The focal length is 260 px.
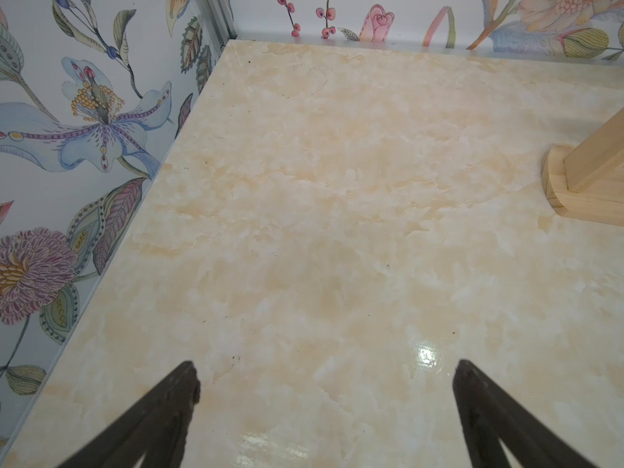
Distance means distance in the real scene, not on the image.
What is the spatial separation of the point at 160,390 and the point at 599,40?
2.021 ft

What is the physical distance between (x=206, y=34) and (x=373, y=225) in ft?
1.483

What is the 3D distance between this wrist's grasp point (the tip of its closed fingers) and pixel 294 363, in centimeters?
16.6

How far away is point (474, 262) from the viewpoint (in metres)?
0.263

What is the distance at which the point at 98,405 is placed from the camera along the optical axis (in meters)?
0.255

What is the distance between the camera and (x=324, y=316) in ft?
0.856

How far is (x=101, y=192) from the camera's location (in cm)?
35.1

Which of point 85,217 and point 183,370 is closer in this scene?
point 183,370

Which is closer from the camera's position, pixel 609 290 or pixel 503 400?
pixel 503 400

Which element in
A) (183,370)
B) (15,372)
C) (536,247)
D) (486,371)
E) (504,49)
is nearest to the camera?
(183,370)

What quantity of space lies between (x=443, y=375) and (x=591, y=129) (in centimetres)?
34.3

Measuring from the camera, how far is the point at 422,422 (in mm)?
218

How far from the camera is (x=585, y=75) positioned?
1.104ft

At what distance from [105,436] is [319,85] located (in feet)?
1.354

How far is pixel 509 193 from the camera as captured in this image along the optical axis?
0.287 metres

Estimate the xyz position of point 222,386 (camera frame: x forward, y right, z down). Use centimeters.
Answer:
(24.8, -8.1, 13.0)

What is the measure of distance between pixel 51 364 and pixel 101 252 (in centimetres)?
12.6

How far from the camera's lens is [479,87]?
0.351 m

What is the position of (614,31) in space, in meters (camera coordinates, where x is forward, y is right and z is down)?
(0.337, 0.425, -0.267)

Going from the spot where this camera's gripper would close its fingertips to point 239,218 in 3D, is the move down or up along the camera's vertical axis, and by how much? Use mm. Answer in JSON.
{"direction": "up", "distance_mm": 66}

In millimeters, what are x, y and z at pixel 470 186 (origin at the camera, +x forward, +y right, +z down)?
(296, 186, -52)

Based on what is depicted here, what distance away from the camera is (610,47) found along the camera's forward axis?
1.158 ft

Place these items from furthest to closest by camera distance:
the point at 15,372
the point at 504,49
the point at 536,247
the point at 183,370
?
the point at 504,49 > the point at 15,372 > the point at 536,247 > the point at 183,370

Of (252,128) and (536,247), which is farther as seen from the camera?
(252,128)

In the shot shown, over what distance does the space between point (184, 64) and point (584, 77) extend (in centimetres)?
59.7

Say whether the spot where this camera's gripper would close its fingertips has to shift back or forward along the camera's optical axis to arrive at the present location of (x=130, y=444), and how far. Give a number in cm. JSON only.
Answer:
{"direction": "back", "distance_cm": 2.8}

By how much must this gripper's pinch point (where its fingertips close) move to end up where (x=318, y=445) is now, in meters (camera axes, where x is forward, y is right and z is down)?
(0.126, 0.000, 0.116)
